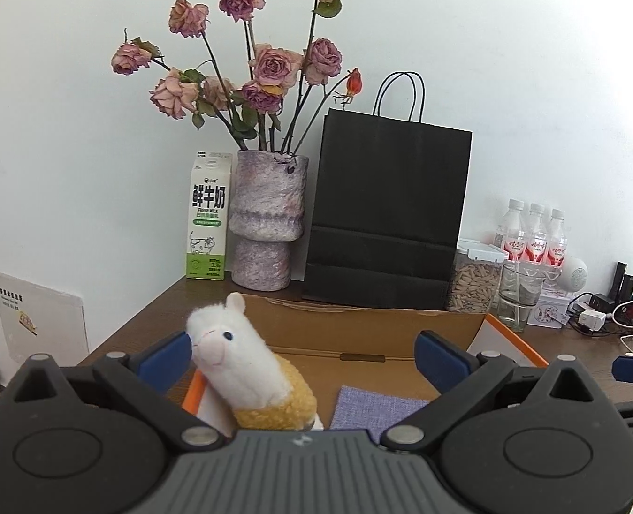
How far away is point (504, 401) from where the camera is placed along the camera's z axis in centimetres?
8.4

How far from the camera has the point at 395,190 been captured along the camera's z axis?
568 millimetres

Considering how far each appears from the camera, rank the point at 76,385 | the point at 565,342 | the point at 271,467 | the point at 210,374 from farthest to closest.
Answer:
the point at 565,342
the point at 210,374
the point at 76,385
the point at 271,467

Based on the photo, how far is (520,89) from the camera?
60.2cm

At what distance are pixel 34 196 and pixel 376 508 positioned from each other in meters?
1.036

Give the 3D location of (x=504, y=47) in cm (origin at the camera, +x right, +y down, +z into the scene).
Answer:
(41.5, -45.0, 58.0)

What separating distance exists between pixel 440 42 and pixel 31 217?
109.9cm

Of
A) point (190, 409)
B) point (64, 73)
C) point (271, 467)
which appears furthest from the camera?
point (64, 73)

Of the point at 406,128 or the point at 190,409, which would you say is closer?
the point at 190,409

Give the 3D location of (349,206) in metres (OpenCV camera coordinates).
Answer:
(0.055, -0.084, 0.577)

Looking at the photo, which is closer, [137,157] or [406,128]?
[406,128]

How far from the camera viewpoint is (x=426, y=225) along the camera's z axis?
0.572 m

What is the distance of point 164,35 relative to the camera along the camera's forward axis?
608mm

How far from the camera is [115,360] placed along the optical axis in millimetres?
85

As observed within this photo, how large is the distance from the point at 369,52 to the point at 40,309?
108.7 cm

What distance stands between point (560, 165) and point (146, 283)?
3.256 feet

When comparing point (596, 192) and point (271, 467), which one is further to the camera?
point (596, 192)

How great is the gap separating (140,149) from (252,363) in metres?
0.640

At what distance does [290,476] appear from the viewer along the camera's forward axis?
49mm

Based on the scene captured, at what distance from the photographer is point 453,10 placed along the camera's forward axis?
569 mm

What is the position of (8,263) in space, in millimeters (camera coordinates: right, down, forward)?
(-936, 28, 762)

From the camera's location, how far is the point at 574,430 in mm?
50

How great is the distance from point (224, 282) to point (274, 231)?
0.142m
